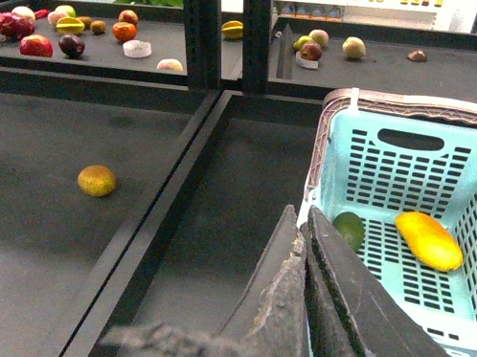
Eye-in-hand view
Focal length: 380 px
**Question:** If the robot picked up the yellow mango at <432, 244> and carried it over to the basket at <380, 165>, would it move up or down in the image?
**Answer:** Up

**Question:** Would the gripper, opening to 10 centimetres, be too small for the yellow mango at <432, 244>? Write 1 for yes and 0 for no.
**Answer:** 0

